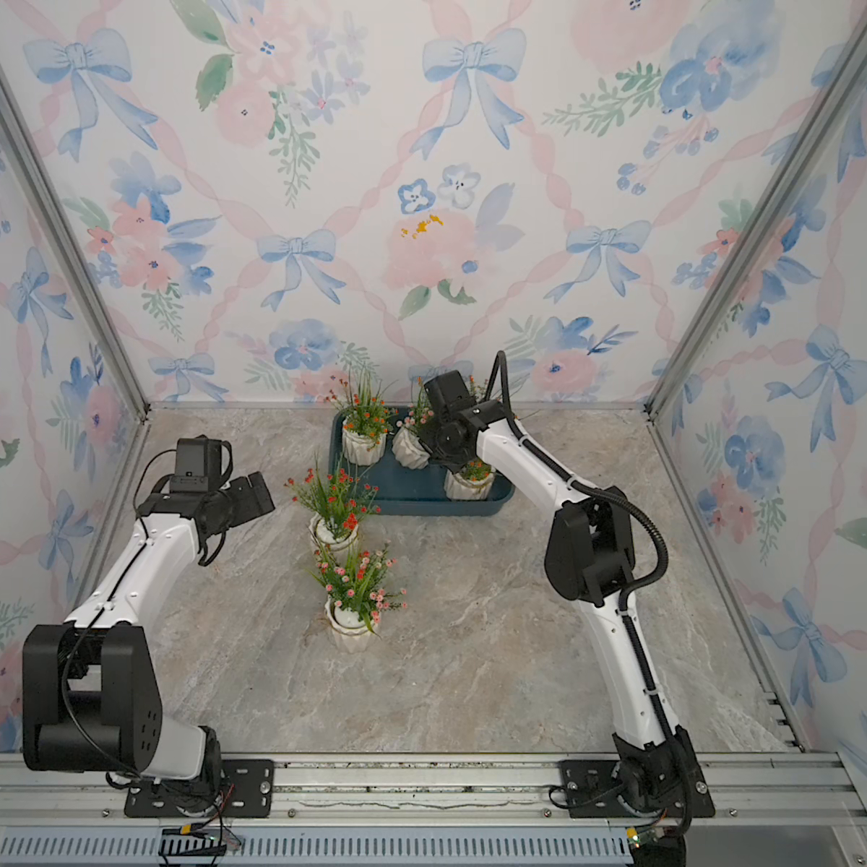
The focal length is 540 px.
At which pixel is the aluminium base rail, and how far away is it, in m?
(773, 790), 0.777 m
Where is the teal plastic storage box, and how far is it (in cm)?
(391, 449), 109.6 cm
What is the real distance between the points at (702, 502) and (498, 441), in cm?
64.4
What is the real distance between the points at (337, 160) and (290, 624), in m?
0.766
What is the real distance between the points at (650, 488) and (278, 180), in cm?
91.3
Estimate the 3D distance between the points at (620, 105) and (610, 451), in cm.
63.8
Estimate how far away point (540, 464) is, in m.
0.700
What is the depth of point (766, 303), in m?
0.939
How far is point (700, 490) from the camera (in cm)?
112.2
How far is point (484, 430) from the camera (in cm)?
76.1
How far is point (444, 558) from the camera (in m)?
0.998
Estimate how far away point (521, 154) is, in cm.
86.3
